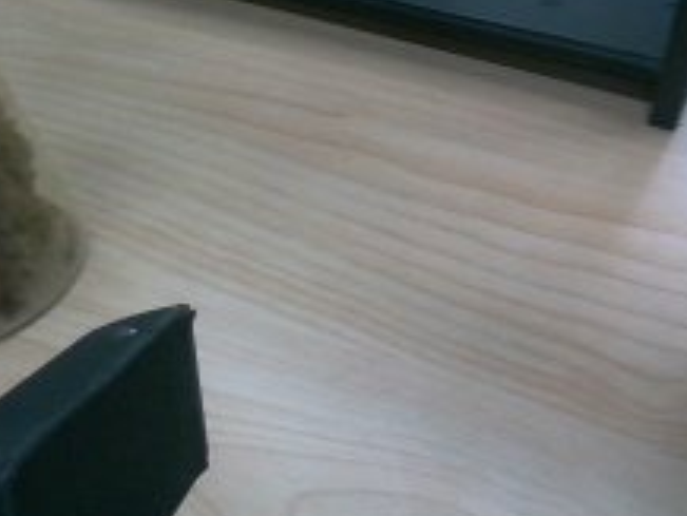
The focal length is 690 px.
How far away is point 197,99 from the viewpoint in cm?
26.4

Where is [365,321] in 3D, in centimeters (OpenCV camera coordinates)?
(0.7, 1.7, 18.6)

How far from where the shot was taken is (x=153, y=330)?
0.08 meters

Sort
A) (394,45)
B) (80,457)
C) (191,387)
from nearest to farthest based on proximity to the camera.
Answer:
1. (80,457)
2. (191,387)
3. (394,45)

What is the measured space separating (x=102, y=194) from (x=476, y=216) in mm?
118

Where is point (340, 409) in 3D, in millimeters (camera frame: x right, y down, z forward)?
(0, 37, 168)

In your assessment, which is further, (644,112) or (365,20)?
(365,20)

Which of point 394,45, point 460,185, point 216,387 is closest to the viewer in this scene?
point 216,387

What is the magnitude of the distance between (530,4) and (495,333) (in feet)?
0.50

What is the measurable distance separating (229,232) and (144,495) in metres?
0.14

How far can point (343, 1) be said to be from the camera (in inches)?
10.94

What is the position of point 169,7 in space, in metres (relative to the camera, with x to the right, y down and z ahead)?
(-0.071, -0.106, 0.313)

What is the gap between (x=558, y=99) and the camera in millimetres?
241

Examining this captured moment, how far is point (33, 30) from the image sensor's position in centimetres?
31.0

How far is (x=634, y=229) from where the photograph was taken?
19.4 centimetres

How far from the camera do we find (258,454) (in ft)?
0.54

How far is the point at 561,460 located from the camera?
5.91 inches

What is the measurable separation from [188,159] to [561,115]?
128 millimetres

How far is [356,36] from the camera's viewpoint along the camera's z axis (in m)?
0.28

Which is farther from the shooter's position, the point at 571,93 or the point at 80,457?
the point at 571,93

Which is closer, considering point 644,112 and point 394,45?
point 644,112

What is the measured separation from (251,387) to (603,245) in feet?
0.35

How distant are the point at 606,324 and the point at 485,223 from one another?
0.162 feet
